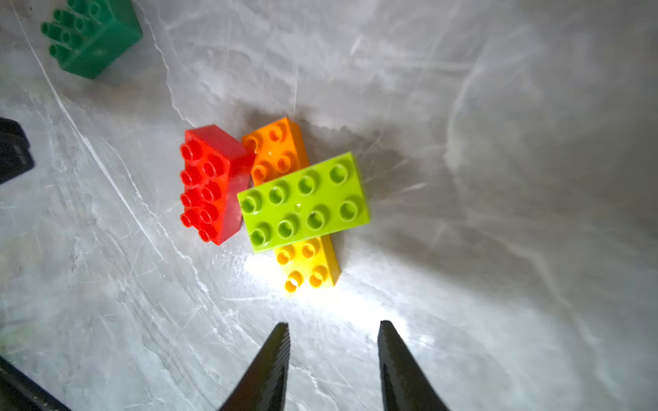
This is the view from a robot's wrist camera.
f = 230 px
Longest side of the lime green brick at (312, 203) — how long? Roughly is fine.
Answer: 64 mm.
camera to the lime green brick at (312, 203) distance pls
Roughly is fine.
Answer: 113 mm.
